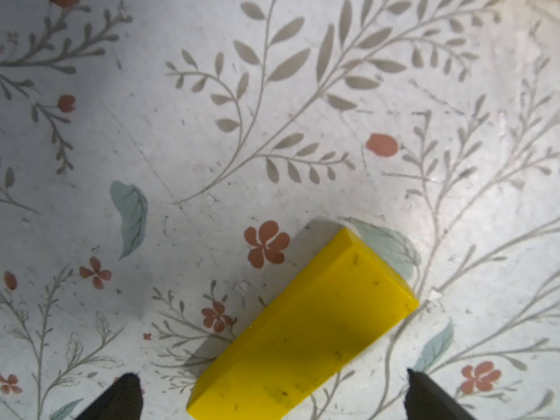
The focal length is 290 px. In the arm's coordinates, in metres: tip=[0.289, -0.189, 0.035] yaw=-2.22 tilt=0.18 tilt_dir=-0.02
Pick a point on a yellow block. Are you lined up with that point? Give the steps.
Yellow block: pixel (347, 297)
Spot straight below the gripper: (272, 373)
Offset right in the image ~ 0.023 m
Offset up in the image ~ 0.030 m
Image right, in the arm's axes = (cos(yaw), sin(yaw)) = (cos(-2.22), sin(-2.22)) = (-0.605, -0.797)
Image up, in the arm's axes = (-sin(yaw), cos(yaw)) = (0.797, -0.605)
Move = offset right * image right + offset up * image up = 0.023 * (-0.605, -0.797) + 0.030 * (0.797, -0.605) = (0.010, -0.036) m
New position = tip + move = (0.289, -0.189) + (0.010, -0.036) = (0.299, -0.225) m
Length of the move = sqrt(0.010**2 + (-0.036)**2) = 0.037 m
Lined up (within 0.02 m)? 0.037 >= 0.02, so no
